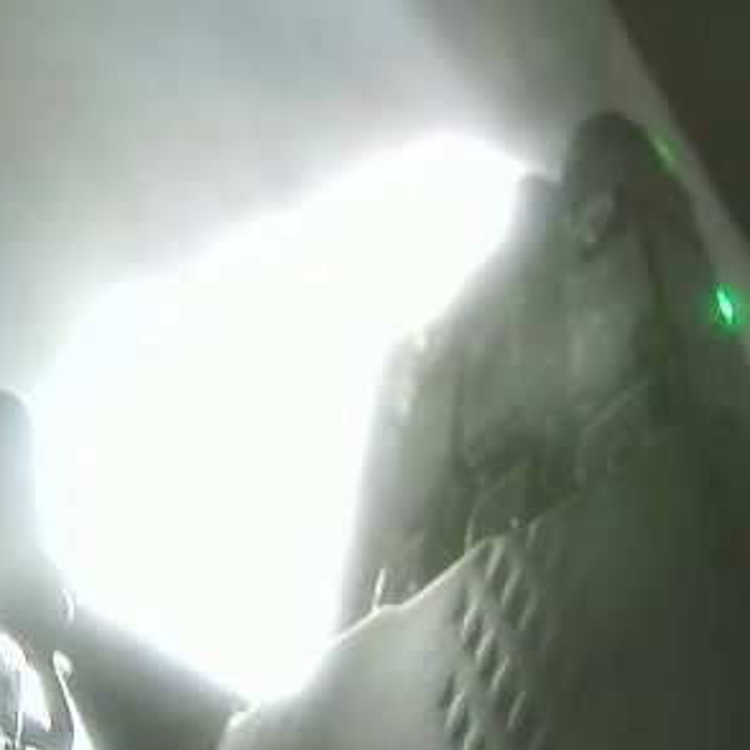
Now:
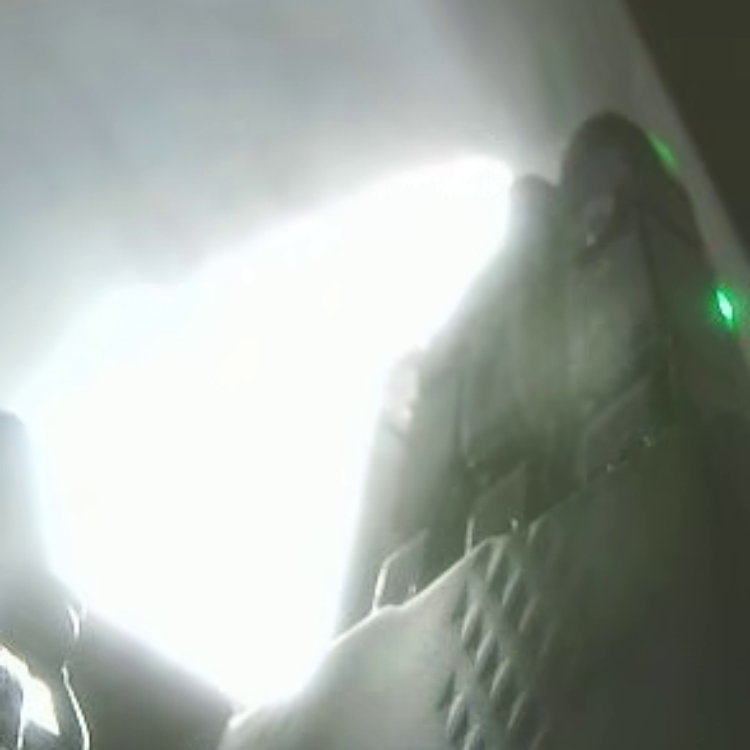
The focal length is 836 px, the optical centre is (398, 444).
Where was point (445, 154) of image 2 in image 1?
[429, 137]
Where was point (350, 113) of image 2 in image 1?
[333, 100]
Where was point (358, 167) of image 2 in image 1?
[343, 154]
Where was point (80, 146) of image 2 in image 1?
[68, 148]
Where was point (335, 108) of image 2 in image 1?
[318, 96]
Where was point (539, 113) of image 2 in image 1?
[521, 93]
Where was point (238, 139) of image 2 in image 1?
[223, 132]
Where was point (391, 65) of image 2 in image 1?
[371, 50]
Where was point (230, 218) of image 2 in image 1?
[219, 212]
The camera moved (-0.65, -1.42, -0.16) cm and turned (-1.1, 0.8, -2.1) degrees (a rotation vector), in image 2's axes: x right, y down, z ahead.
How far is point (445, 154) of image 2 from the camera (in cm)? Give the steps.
Match in image 1: (429, 137)
Lens distortion: small
Corrected for the turn = (429, 137) rotated by (1.1, -0.8, 2.1) degrees = (429, 120)
Disparity in y = 120 - 154 = -34 px
Pixels from centre = 120 - 444 = -324 px
Depth = (focal length * move down - pixels from centre * move ahead) / disparity = (836 * (-1.42) - (-324) * (-0.16)) / (-34) = (-1187.12 - 51.84) / (-34) = -1238.96 / (-34) = 36.4 cm
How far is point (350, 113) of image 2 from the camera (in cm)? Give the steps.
Match in image 1: (333, 100)
Lens distortion: small
Corrected for the turn = (333, 100) rotated by (1.1, -0.8, 2.1) degrees = (334, 78)
Disparity in y = 78 - 113 = -35 px
Pixels from centre = 78 - 444 = -366 px
Depth = (focal length * move down - pixels from centre * move ahead) / disparity = (836 * (-1.42) - (-366) * (-0.16)) / (-35) = (-1187.12 - 58.56) / (-35) = -1245.68 / (-35) = 35.6 cm
